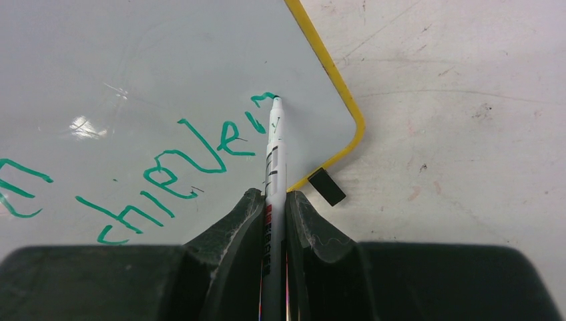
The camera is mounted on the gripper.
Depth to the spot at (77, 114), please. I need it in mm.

122 mm

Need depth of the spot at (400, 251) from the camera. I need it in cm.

3.2 cm

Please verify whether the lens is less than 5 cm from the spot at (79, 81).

no

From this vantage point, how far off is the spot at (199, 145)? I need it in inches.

5.7 in

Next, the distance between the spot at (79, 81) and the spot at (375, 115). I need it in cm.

18.8 cm

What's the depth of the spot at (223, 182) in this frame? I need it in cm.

16.5 cm

